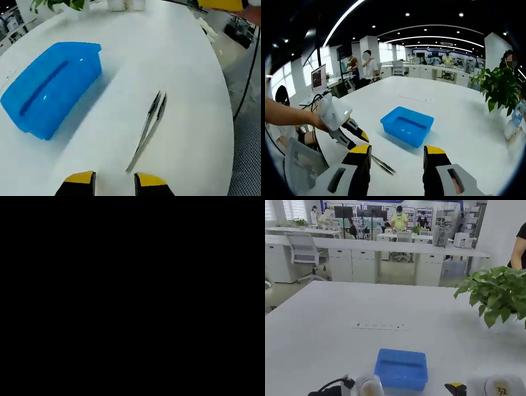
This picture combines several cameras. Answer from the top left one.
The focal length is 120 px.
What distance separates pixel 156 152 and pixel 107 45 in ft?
0.848

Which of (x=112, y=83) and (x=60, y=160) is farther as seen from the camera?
(x=112, y=83)

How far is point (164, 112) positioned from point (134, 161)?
0.258 ft

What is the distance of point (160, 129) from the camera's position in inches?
5.97

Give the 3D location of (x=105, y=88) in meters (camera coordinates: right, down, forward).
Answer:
(-0.040, -0.015, 0.192)

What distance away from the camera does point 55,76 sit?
0.695ft

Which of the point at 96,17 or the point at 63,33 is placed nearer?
the point at 63,33

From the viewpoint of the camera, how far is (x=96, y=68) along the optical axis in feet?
0.641

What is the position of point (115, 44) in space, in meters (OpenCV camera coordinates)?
(-0.033, -0.135, 0.282)

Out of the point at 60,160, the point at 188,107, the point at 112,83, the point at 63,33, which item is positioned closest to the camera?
the point at 60,160

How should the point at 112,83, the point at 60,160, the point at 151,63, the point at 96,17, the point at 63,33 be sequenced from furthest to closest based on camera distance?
the point at 96,17, the point at 63,33, the point at 151,63, the point at 112,83, the point at 60,160

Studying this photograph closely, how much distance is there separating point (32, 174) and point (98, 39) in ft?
1.111

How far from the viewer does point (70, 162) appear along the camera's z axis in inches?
4.79

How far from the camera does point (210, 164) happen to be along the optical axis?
0.120 meters

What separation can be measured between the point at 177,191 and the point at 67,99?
7.30 inches

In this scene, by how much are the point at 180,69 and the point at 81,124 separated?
0.206 metres

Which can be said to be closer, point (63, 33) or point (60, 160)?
point (60, 160)

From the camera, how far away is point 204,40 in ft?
1.131

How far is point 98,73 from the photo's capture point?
0.205 metres

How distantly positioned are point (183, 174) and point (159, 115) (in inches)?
3.28

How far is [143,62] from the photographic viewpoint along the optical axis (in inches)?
9.25

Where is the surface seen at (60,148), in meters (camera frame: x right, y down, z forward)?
(-0.091, 0.066, 0.131)

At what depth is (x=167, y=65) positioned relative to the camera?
0.760 feet
